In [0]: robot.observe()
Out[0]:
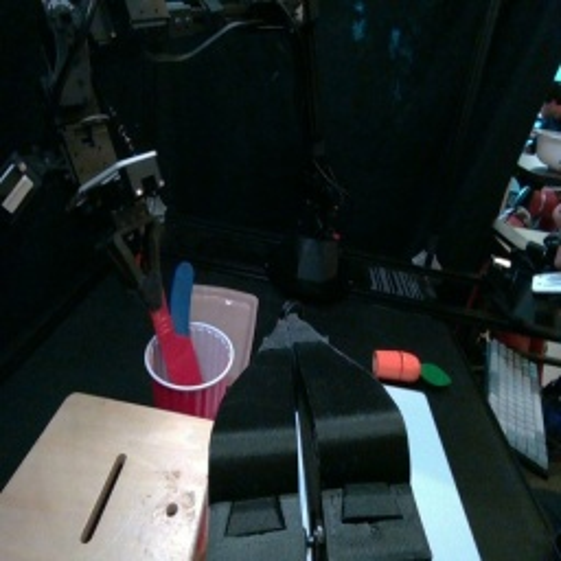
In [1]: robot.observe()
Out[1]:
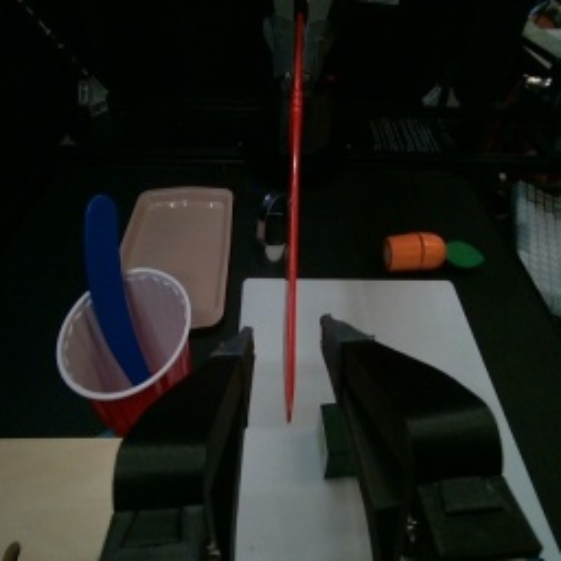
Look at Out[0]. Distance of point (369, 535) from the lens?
Looks like 2.6 in.
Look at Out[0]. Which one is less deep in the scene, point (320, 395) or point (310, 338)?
Point (320, 395) is closer.
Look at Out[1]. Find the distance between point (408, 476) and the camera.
It's roughly 2.9 in from the lens.
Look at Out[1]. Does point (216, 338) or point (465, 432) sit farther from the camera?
Point (216, 338) is further away.
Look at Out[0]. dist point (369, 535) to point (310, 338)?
~2.4 in
